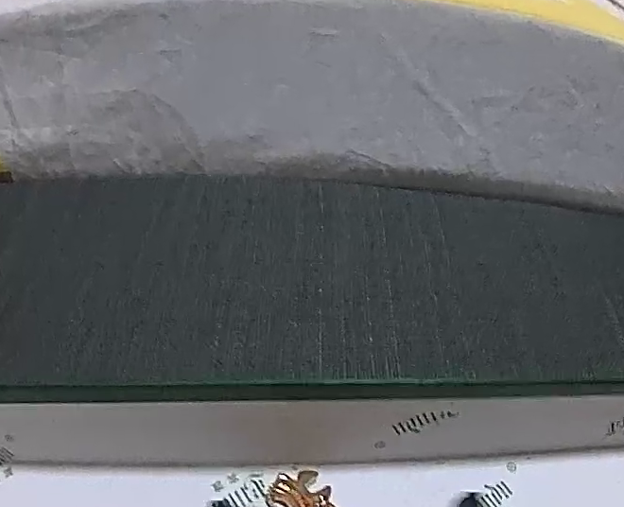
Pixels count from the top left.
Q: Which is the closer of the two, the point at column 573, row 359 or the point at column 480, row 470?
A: Should be the point at column 480, row 470.
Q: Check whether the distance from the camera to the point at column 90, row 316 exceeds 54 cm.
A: no
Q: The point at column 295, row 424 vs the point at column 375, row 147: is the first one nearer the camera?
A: yes
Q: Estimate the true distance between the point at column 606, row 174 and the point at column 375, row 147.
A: I get 14.9 cm.
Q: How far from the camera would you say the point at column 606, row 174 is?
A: Depth: 33.4 cm.
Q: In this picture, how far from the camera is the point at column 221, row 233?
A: Roughly 27.8 cm.
